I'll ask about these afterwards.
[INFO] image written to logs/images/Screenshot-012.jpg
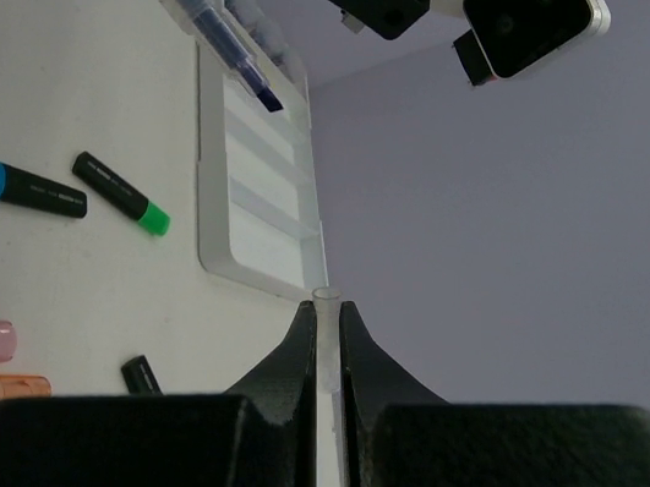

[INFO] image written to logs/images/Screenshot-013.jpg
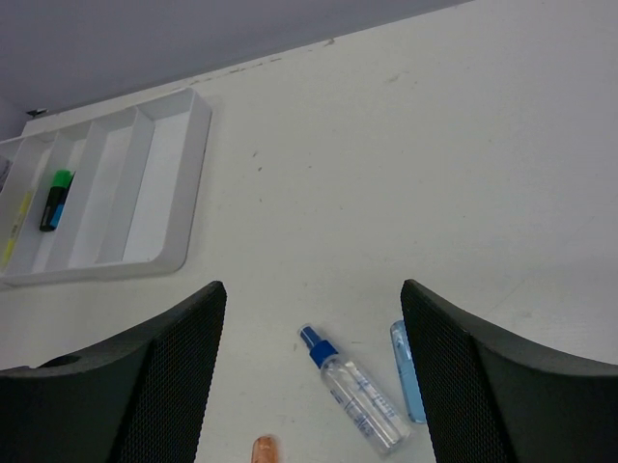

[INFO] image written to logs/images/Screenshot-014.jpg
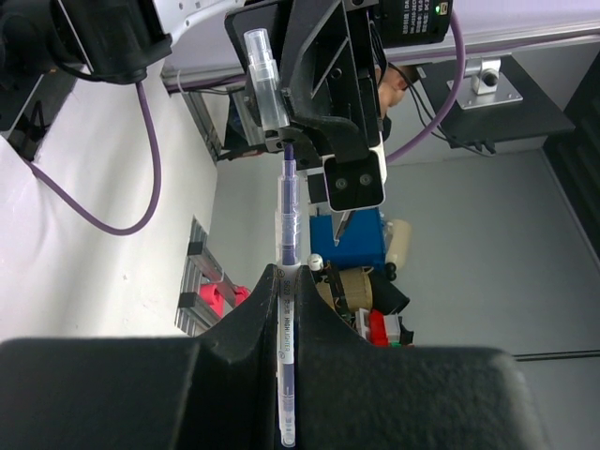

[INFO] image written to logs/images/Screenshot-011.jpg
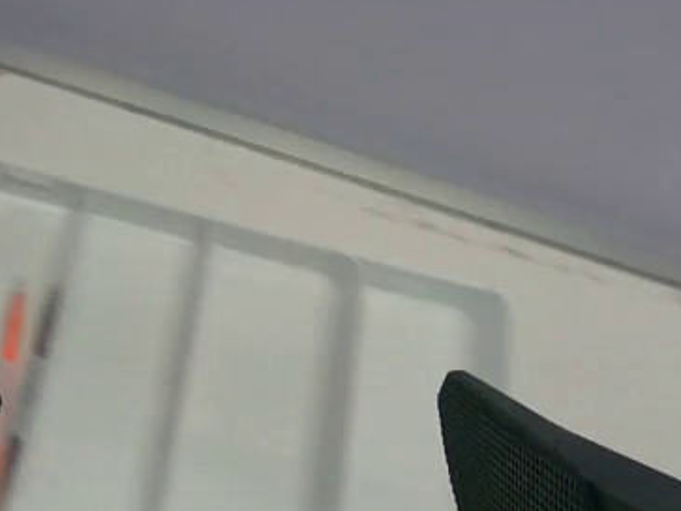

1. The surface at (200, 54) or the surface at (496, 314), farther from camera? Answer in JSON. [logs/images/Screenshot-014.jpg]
{"answer": "surface at (496, 314)"}
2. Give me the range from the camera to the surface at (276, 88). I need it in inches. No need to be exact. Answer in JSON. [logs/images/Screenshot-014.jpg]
{"answer_in": 5}
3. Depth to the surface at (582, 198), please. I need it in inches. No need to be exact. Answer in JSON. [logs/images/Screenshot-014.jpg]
{"answer_in": 119}
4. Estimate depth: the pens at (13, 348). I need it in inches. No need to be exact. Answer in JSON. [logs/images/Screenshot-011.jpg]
{"answer_in": 16}
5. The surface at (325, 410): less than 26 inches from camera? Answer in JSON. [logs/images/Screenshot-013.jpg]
{"answer": true}
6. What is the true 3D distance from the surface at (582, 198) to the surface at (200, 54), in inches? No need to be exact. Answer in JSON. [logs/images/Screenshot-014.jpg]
{"answer_in": 136}
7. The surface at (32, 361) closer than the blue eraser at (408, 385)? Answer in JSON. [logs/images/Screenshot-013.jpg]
{"answer": false}
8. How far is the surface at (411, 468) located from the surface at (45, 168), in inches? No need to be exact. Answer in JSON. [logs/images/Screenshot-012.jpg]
{"answer_in": 17}
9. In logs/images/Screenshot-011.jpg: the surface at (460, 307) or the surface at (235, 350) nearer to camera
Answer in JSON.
{"answer": "surface at (235, 350)"}
